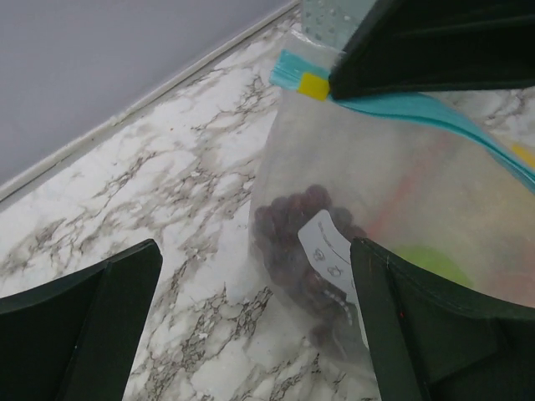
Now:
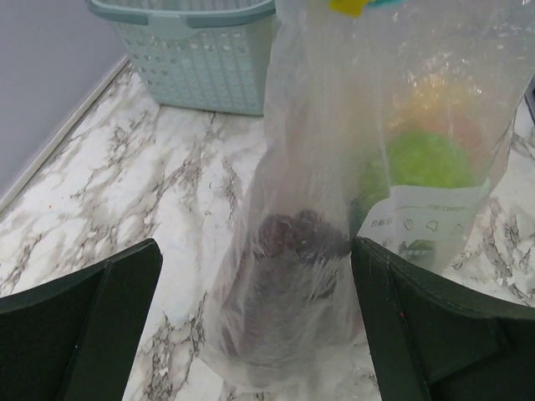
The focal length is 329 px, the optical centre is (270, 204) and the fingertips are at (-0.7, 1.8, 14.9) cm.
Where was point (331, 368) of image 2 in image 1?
out of view
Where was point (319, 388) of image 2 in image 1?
out of view
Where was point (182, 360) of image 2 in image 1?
[222, 335]
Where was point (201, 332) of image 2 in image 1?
[248, 320]
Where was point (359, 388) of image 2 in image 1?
out of view
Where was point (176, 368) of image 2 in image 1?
[214, 339]
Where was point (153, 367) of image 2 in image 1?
[196, 326]
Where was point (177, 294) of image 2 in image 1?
[243, 272]
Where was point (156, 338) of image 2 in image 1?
[209, 302]
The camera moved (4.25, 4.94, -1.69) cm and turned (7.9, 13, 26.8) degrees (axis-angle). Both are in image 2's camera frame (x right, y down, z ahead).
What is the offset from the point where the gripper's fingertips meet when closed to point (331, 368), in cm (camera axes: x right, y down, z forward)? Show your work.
In image 1: out of view, so can't triangulate
Estimated depth ≈ 30.0 cm
Right of the camera ≈ 5.6 cm
Down from the camera ≈ 15.1 cm
Offset = (right, down, depth) - fingertips = (5.6, 15.1, 30.0) - (-0.7, 1.8, 14.9) = (6.3, 13.3, 15.1) cm
Would the fingertips close on that exact spot? no
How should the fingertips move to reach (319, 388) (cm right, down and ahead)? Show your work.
In image 1: out of view, so can't triangulate
Estimated depth ≈ 29.2 cm
Right of the camera = (x - centre x) × depth / focal length = (319 - 270) × 29.2 / 329 = 4.3 cm
Down from the camera = (y - centre y) × depth / focal length = (388 - 204) × 29.2 / 329 = 16.3 cm
Offset = (right, down, depth) - fingertips = (4.3, 16.3, 29.2) - (-0.7, 1.8, 14.9) = (5.0, 14.5, 14.3) cm
Would the fingertips close on that exact spot? no
